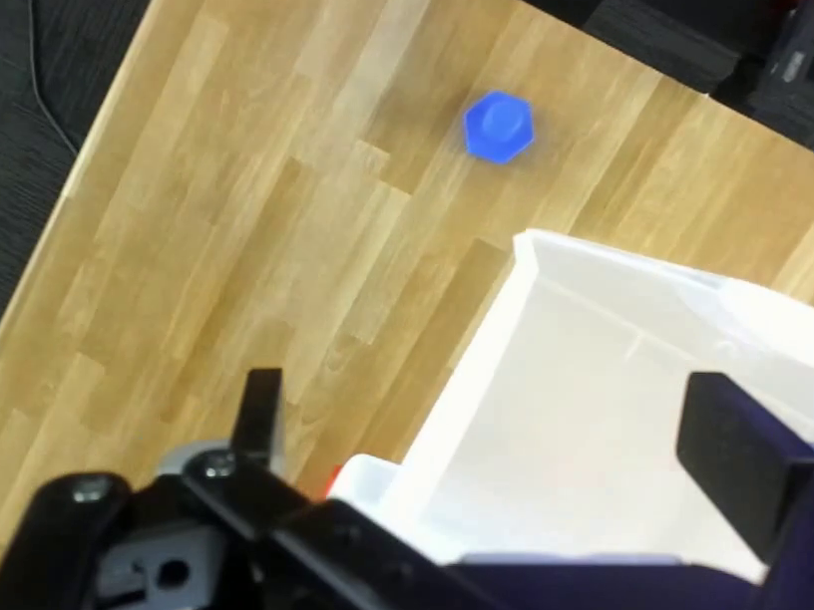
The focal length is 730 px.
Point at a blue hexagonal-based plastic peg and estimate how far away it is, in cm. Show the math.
Location: (498, 116)
Edges: (465, 114), (532, 140)
Span in pixels = sqrt((532 - 465)^2 + (140 - 114)^2) = 72 px
Actual span ≈ 4.9 cm
Distance = focal length * actual span / span in pixels = 730 * 4.9 / 72 = 49.7 cm
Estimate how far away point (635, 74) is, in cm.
50.0
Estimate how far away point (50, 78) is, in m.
1.33
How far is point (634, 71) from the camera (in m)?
0.50
